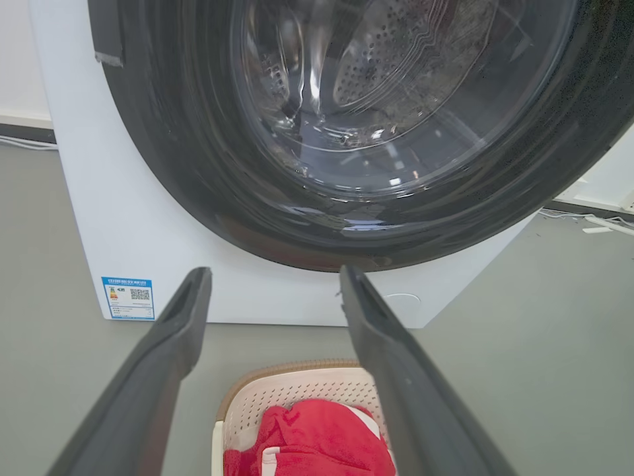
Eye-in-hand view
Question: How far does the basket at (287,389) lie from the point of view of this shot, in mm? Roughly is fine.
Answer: 418mm

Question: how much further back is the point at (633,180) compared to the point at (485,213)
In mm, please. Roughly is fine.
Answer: 687mm

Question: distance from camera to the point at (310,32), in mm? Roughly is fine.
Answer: 280mm

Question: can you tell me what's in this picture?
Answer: a gripper's two grey fingers point toward a white front-loading washing machine with a dark round door, with a cream basket holding red and white fabric on the grey floor in front of it.

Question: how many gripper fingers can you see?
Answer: two

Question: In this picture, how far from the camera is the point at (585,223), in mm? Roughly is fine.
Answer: 1141mm

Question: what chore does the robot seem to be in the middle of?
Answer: doing laundry

